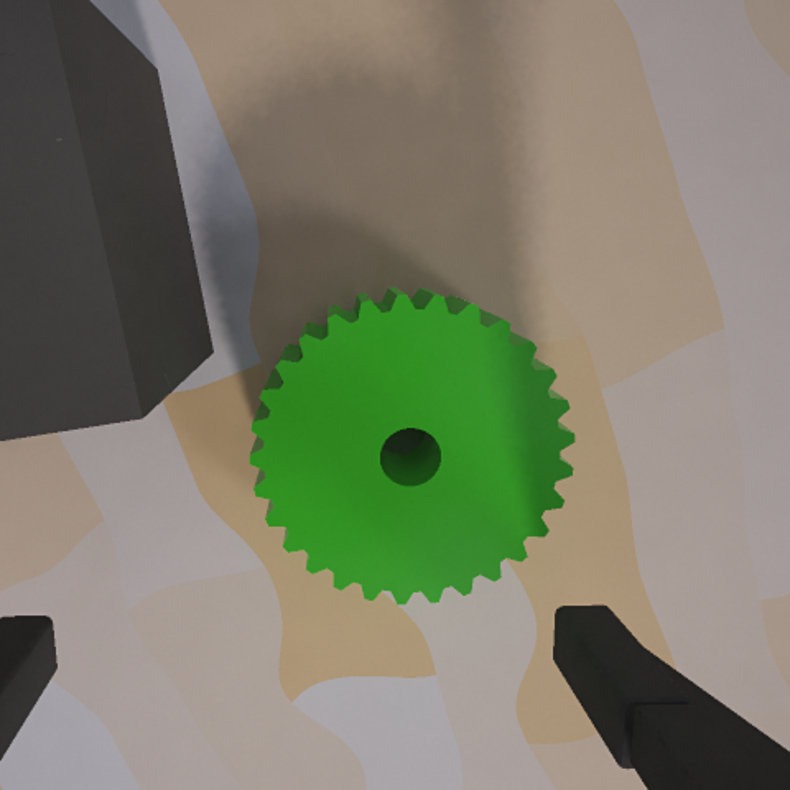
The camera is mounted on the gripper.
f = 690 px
The side of the gripper that the gear is on is the right.
In this image, the point at (354, 624) sits on the gripper's right.
To point right at the point at (774, 588), I need to shift 3.5 inches to the right and 0.1 inches up.
The forward distance from the fingertips along the tool axis to the point at (774, 588) is 0.6 inches.
